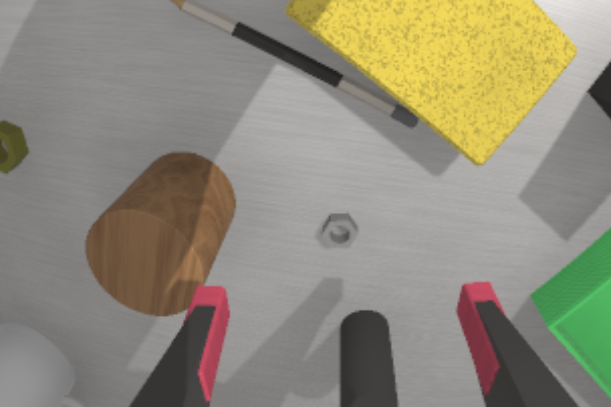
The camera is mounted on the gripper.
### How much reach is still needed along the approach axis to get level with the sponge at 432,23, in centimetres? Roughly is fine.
7

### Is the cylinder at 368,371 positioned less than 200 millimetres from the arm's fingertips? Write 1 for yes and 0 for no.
1

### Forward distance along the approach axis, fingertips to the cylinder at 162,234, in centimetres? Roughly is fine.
3

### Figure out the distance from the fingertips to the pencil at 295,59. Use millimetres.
109

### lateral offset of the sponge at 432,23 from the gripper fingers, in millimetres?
35 to the right

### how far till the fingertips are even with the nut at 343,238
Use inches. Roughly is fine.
3

